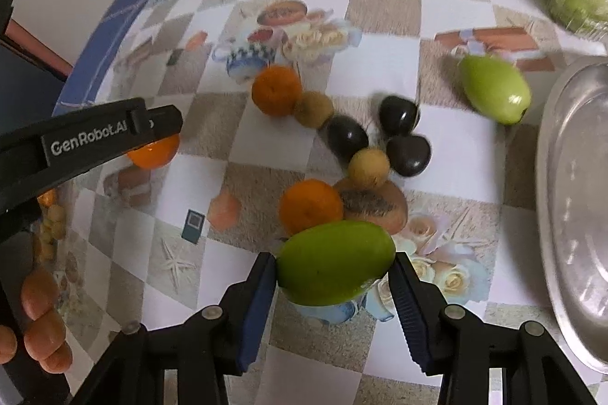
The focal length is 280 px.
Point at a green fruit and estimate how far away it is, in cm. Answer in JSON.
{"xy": [332, 261], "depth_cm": 10.5}
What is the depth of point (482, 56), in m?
0.151
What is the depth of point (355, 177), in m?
0.165
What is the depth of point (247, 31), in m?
0.240
